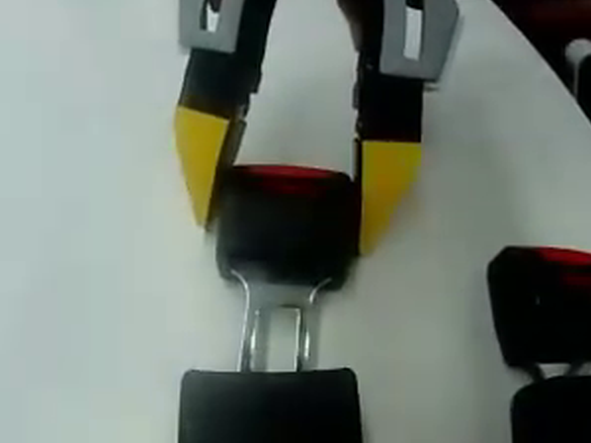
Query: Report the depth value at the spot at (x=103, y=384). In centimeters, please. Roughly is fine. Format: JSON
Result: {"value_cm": 13}
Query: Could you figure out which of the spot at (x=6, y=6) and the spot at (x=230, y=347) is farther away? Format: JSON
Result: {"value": "spot at (x=6, y=6)"}
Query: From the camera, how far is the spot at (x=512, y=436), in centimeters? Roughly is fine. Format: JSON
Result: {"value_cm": 12}
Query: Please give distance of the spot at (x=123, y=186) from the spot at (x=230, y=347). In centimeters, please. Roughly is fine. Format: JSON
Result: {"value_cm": 10}
